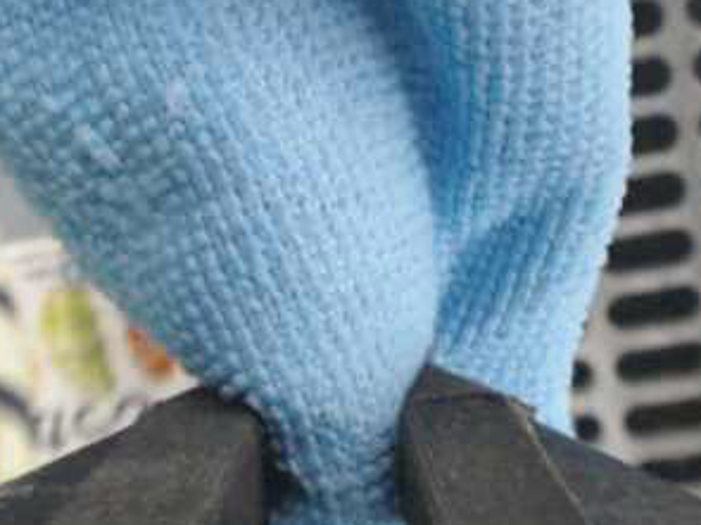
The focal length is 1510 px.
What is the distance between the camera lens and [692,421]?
0.390 metres

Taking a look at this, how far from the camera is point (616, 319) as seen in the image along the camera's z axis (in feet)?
1.271

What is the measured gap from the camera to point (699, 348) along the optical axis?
387 millimetres

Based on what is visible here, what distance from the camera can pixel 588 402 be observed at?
0.383 m

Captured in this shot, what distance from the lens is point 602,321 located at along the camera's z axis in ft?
1.242
